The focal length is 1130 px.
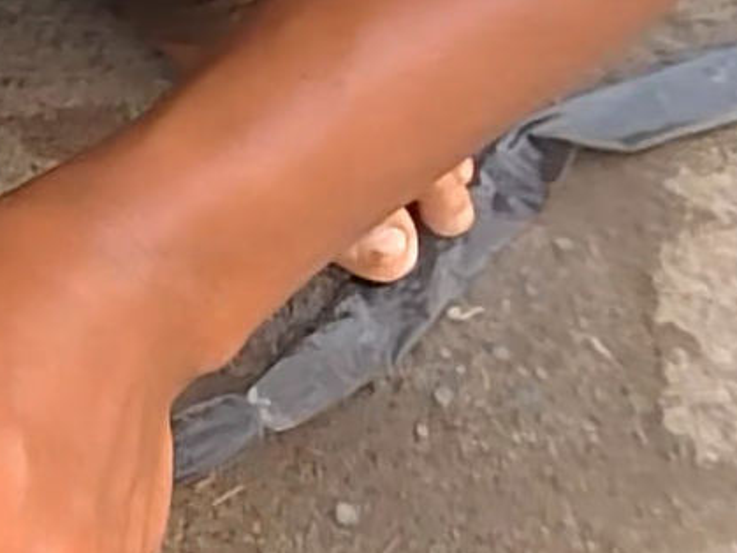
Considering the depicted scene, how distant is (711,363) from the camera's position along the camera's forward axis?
46.6 centimetres

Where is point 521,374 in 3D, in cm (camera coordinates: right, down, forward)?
(5.2, 3.6, 44.5)

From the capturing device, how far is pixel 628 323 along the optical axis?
468 mm

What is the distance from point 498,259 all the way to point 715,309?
3.32 inches

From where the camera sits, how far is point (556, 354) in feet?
1.48

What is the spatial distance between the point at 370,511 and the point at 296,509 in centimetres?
2.6

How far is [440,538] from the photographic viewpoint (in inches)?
15.90

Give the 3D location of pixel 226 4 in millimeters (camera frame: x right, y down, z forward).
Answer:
(-57, -106, 441)

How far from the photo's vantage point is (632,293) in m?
0.48

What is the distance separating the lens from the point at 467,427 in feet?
1.41

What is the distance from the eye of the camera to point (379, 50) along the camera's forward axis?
236 mm

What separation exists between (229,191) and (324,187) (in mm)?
23

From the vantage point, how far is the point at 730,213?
50.8cm

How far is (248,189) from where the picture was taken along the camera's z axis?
9.24 inches

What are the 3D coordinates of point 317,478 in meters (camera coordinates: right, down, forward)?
(-0.020, 0.071, 0.405)
